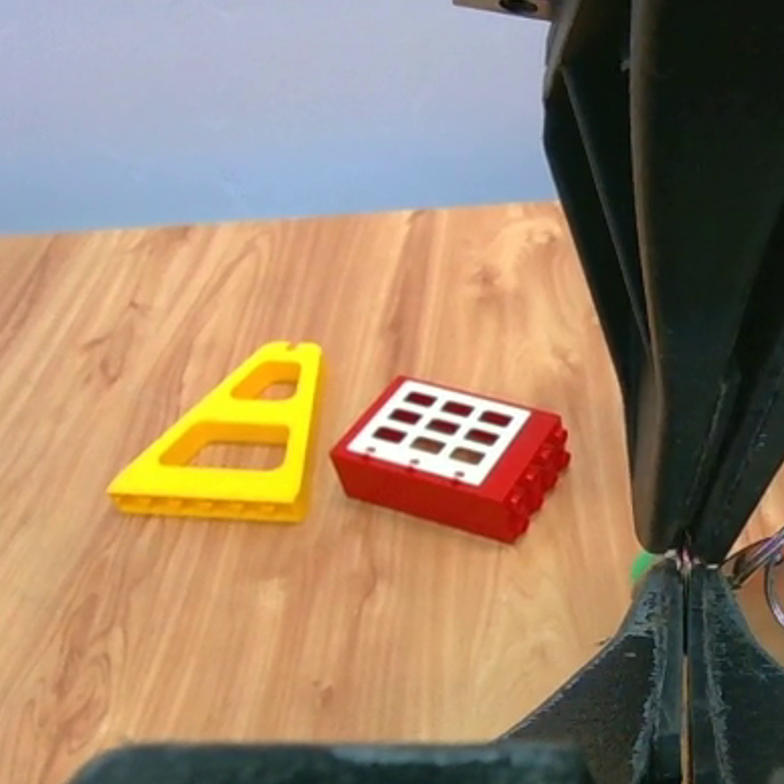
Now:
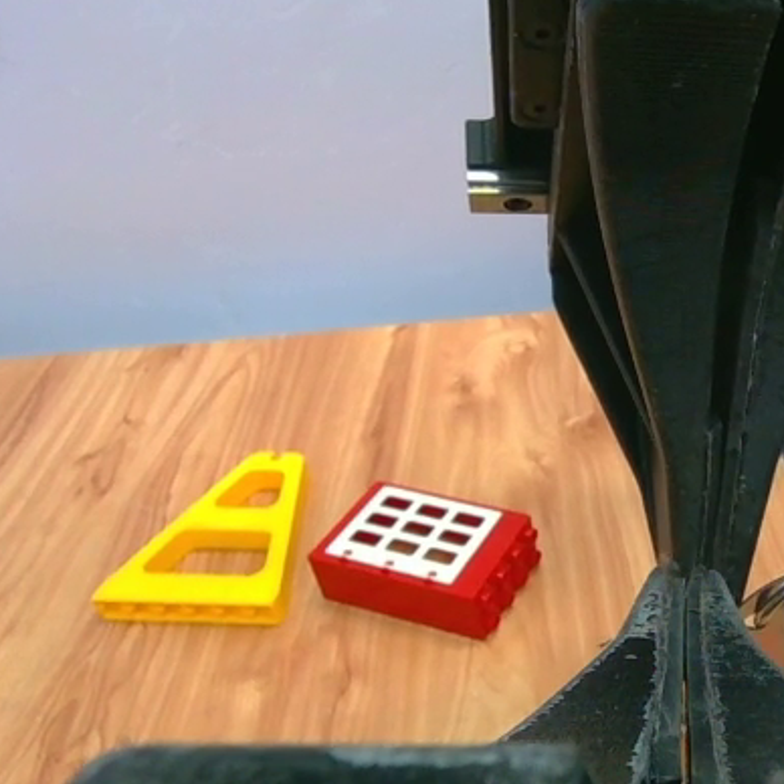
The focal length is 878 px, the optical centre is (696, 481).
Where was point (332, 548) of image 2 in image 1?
[354, 445]
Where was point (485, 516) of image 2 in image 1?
[513, 415]
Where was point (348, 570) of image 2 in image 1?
[371, 468]
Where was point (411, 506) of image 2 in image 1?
[435, 402]
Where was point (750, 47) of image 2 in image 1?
moved
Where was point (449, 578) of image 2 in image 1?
[477, 479]
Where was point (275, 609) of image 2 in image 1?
[297, 506]
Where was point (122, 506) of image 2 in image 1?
[133, 395]
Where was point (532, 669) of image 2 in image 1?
[562, 575]
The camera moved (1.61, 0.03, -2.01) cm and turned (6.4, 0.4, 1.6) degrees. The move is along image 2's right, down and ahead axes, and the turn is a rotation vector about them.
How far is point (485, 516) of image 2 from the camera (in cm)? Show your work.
In image 1: (513, 415)
Lens distortion: small
Without the rotation = (513, 415) rotated by (-6.4, -0.4, -1.6) degrees = (507, 518)
Disparity in x = 507 - 485 = 22 px
Pixels from centre = 507 - 696 = -189 px
Depth = (focal length * move right - pixels from centre * move ahead) / disparity = (878 * 1.61 - (-189) * (-2.01)) / 22 = (1413.58 - 379.89) / 22 = 1033.69 / 22 = 47.0 cm
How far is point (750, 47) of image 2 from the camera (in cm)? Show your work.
In image 1: it moved, so can't triangulate
Estimated depth ≈ 10.1 cm
